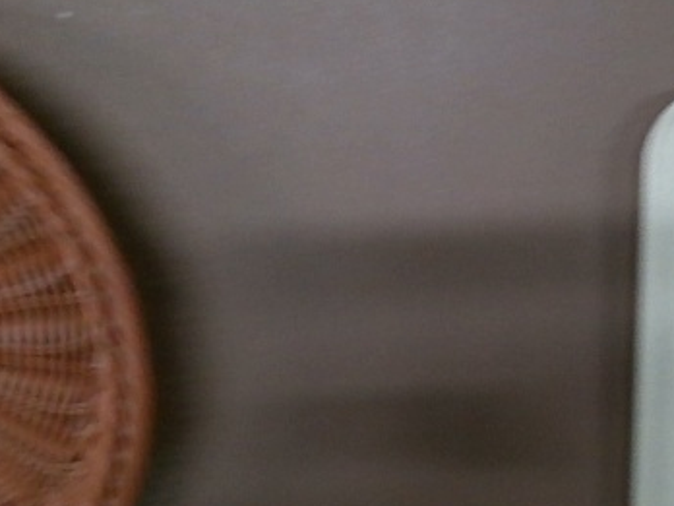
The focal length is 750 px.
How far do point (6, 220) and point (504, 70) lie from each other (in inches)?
8.76

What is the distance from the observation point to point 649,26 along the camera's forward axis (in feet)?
1.027

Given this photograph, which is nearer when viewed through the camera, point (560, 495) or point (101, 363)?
point (101, 363)

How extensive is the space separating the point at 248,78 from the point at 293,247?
0.244 feet

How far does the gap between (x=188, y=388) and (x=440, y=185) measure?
0.152 metres

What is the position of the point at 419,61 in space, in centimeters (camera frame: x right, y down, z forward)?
(3.6, -8.1, 32.7)

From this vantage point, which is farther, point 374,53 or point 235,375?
point 235,375

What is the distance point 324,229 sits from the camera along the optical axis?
0.344 metres

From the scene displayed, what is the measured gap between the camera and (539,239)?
0.334 meters

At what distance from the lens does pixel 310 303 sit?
35.0 cm

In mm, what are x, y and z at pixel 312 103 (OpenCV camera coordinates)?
(-9, -63, 335)

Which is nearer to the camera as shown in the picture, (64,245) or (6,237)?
(64,245)

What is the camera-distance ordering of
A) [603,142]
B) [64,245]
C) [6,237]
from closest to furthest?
1. [64,245]
2. [603,142]
3. [6,237]

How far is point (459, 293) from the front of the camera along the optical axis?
0.342m

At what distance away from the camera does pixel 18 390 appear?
14.17 inches

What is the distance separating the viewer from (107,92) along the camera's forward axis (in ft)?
1.127

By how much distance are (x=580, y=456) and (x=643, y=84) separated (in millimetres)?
175

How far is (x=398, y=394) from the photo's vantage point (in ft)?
1.161

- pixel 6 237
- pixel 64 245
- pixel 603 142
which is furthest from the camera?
pixel 6 237

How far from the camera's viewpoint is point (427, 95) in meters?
0.329

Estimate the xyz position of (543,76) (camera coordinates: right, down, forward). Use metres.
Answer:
(0.089, -0.075, 0.322)

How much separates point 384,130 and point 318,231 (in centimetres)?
5.3

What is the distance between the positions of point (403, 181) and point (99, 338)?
142 millimetres
